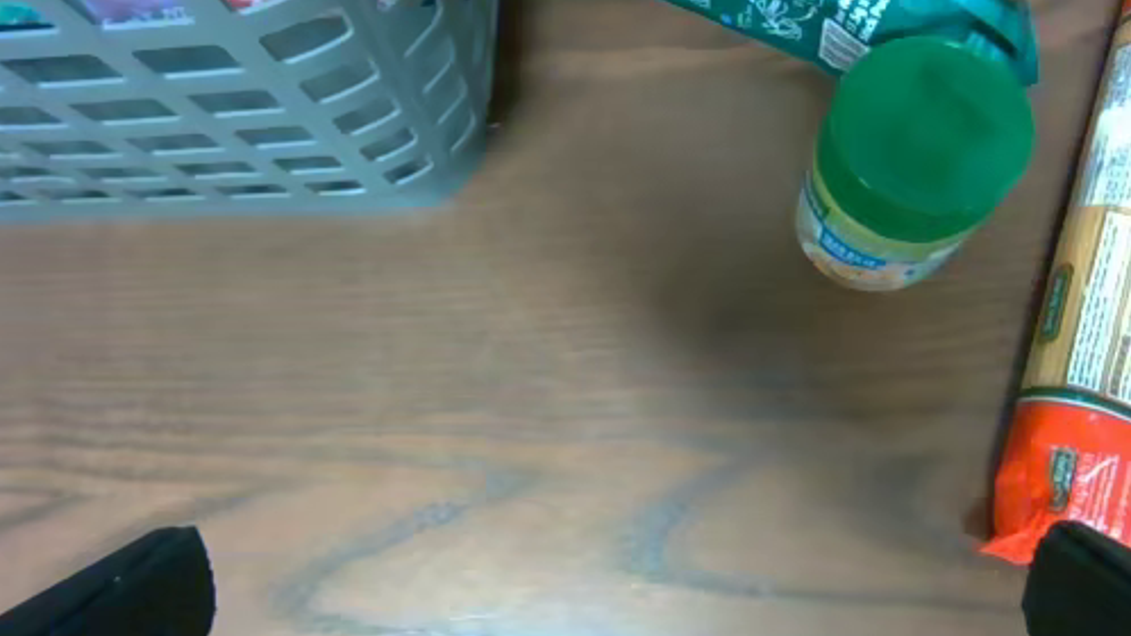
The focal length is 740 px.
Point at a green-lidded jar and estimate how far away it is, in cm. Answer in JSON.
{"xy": [927, 139], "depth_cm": 23.7}
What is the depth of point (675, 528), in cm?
28.7
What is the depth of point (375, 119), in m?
0.242
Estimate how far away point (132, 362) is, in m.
0.323
